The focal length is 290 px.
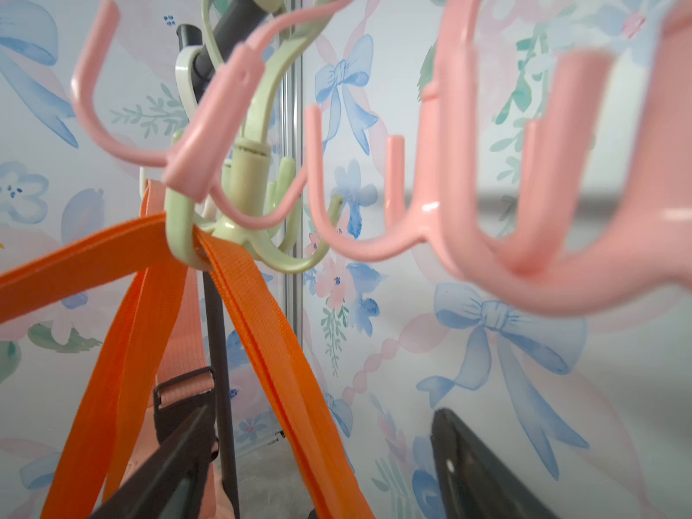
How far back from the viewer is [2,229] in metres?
0.348

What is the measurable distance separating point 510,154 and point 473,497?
289mm

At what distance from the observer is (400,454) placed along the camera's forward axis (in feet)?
1.412

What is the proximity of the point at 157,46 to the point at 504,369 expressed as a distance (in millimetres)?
605

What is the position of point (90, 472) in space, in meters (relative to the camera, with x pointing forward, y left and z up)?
(0.137, 0.128, -0.100)

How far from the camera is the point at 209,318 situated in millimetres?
287

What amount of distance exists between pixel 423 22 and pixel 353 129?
15.4 centimetres

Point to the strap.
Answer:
(289, 382)

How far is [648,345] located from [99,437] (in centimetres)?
35.6

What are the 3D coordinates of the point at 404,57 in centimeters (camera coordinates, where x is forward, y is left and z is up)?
(37.4, -7.3, 23.9)

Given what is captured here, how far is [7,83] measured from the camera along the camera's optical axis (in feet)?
1.075

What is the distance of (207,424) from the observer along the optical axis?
3.20 inches

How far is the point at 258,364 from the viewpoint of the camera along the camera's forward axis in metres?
0.101

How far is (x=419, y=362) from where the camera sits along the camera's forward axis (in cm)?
39.1

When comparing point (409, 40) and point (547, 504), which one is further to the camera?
point (409, 40)

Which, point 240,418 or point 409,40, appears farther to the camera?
point 240,418

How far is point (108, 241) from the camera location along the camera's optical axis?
98 mm

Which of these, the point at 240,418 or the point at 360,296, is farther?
the point at 240,418
